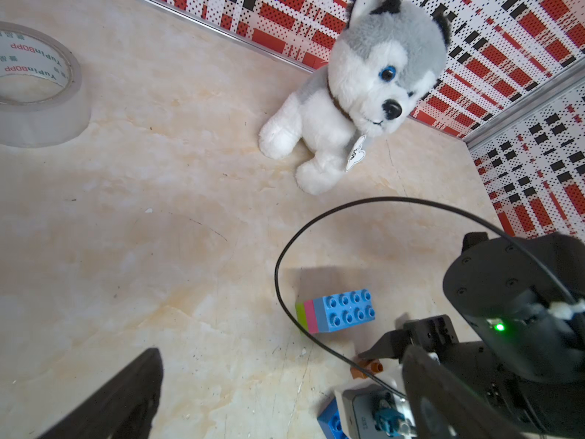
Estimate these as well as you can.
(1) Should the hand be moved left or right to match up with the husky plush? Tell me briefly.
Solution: Right, judging by the image.
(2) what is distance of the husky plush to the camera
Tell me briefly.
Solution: The husky plush sits about 261mm away.
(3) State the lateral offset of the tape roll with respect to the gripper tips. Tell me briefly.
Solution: For the tape roll: 245mm left.
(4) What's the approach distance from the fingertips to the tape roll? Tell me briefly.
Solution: Approximately 217mm.
